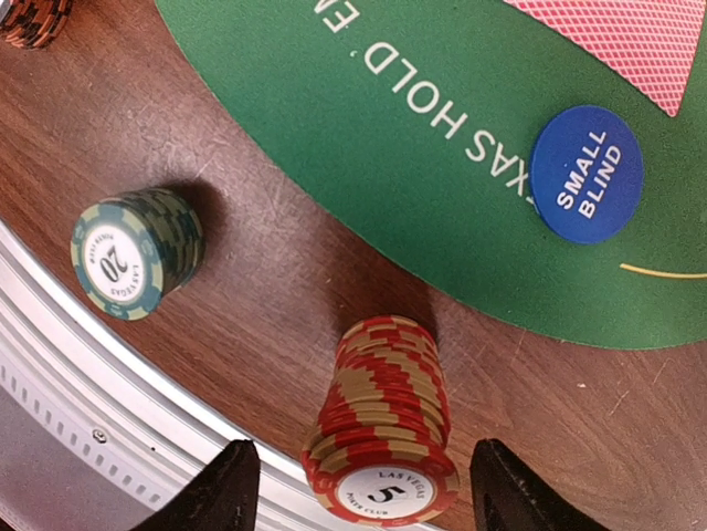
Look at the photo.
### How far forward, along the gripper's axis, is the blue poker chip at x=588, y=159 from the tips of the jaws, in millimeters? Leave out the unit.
50

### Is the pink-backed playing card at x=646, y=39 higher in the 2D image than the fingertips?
yes

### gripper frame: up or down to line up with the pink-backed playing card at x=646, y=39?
up

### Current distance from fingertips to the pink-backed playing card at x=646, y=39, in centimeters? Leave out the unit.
17.3

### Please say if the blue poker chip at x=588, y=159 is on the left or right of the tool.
right

